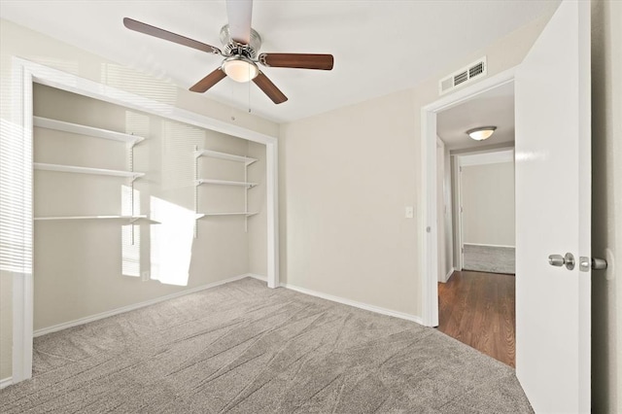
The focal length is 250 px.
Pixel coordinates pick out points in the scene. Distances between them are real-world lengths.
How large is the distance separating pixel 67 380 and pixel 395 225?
305 centimetres

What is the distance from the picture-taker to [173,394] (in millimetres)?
1632

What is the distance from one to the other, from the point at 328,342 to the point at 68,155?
3162mm

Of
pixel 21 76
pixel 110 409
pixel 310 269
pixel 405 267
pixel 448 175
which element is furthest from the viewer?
pixel 448 175

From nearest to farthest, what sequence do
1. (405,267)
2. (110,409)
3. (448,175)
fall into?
(110,409) < (405,267) < (448,175)

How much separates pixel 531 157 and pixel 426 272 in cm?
146

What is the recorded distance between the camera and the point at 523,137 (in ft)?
5.25

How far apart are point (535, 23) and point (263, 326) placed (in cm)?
334

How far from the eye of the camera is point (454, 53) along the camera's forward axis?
214 centimetres

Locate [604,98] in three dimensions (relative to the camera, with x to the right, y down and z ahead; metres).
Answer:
(1.29, -0.48, 1.10)

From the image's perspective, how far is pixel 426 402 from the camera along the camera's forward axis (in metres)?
1.54

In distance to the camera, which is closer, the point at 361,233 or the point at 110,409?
the point at 110,409

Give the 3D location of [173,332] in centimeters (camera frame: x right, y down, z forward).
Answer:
(-134, 123, 244)

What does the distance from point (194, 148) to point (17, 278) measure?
237 cm

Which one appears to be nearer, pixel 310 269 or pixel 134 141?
pixel 134 141

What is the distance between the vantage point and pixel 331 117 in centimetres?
335

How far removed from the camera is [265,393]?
5.37 ft

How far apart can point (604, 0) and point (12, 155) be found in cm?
351

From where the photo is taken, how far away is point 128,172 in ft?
9.21

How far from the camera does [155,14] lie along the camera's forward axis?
171cm

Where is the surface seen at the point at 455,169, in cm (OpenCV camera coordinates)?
(288, -75, 499)

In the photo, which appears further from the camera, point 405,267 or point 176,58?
point 405,267

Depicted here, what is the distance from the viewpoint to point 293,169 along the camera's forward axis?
3.77 metres
